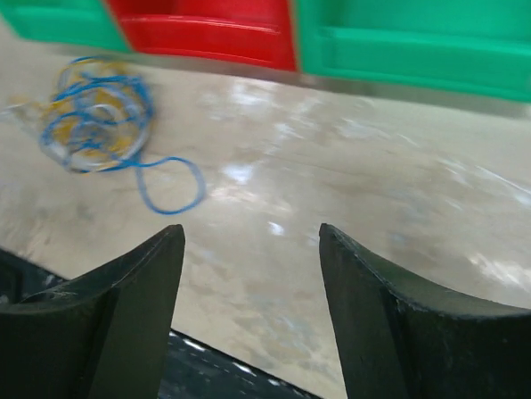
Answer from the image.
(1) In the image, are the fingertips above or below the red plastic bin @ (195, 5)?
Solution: Below.
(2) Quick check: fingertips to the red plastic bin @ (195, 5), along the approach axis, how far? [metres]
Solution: 0.172 metres.
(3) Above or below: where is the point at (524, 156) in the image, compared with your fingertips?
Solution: Above.
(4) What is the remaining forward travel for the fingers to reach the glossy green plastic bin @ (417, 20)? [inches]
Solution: 4.4 inches.
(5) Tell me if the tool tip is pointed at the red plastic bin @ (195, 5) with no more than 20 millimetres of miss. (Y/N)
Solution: N.
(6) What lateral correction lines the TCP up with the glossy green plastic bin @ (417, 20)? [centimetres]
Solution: Right: 9.1 centimetres.
